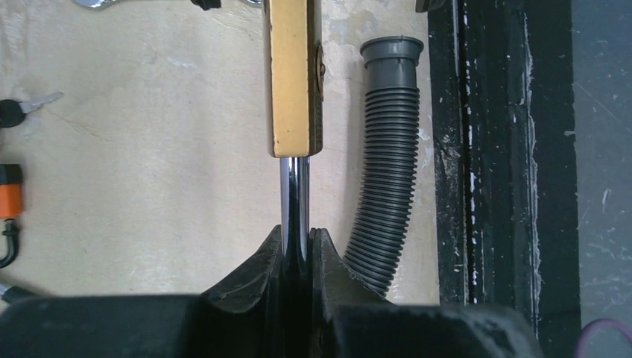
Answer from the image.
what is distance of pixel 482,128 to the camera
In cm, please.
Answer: 31.4 cm.
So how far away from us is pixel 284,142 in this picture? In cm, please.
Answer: 8.1 cm.
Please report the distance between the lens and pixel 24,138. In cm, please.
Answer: 26.8 cm.
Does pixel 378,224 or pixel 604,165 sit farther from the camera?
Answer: Pixel 604,165.
